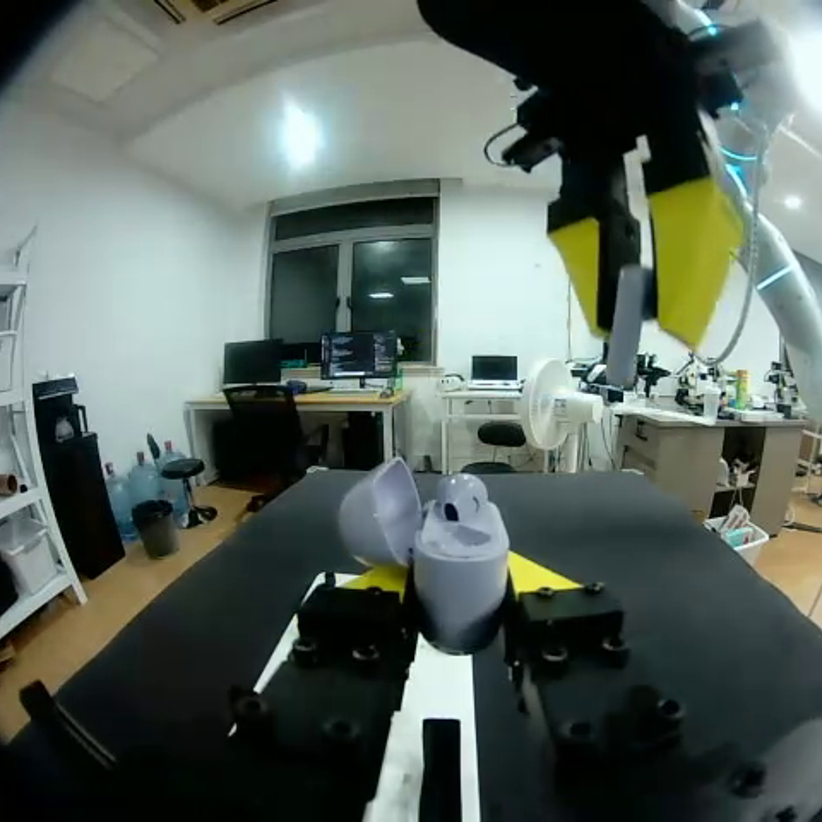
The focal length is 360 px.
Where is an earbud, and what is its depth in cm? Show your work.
Position in the image: (463, 492)
Edges: (437, 498), (487, 498)
Size in pixels = 487 − 437 = 50 px
Actual size ≈ 1.5 cm
Distance = focal length × actual size ÷ size in pixels = 360 × 1.5 ÷ 50 = 10.8 cm
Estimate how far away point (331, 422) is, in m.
2.38
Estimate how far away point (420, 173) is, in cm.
246.4
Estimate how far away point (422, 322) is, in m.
2.96
